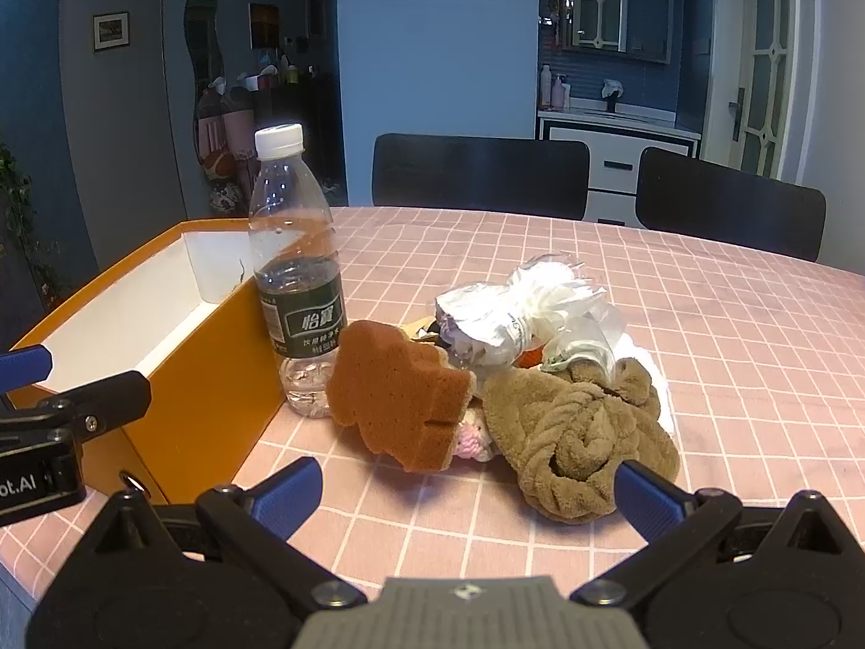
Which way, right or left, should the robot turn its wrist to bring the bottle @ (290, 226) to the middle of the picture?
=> left
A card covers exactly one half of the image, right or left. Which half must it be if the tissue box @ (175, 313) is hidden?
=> left
